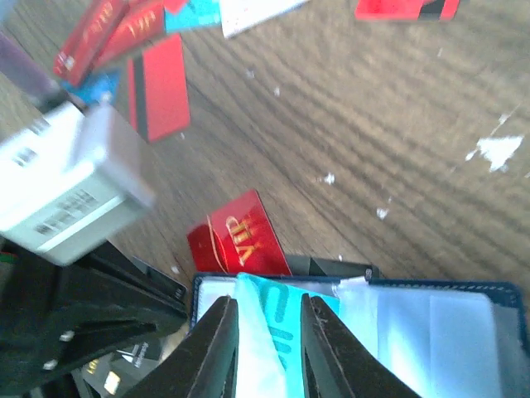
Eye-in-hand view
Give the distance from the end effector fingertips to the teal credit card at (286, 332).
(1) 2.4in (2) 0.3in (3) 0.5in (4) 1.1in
(1) 2.4in
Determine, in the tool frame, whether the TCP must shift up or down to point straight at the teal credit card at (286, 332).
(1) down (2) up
(1) down
